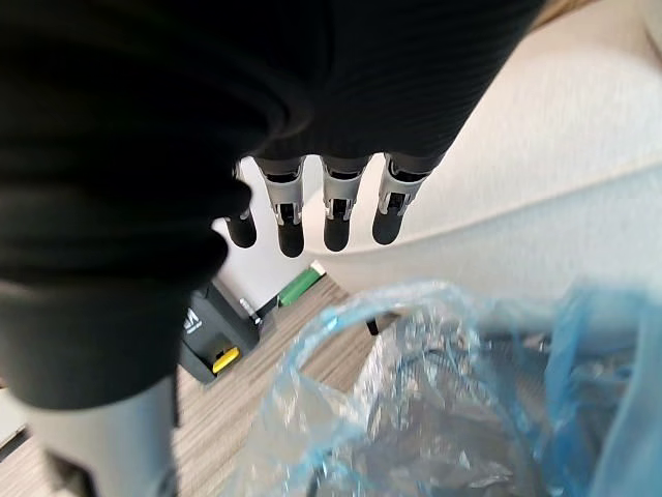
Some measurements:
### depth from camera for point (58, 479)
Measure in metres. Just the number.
0.062

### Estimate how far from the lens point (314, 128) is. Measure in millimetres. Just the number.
75

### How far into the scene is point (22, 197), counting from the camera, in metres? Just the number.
0.042

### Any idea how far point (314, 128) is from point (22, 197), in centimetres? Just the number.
5.6

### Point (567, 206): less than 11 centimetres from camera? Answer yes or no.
No

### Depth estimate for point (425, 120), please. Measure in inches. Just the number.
2.9

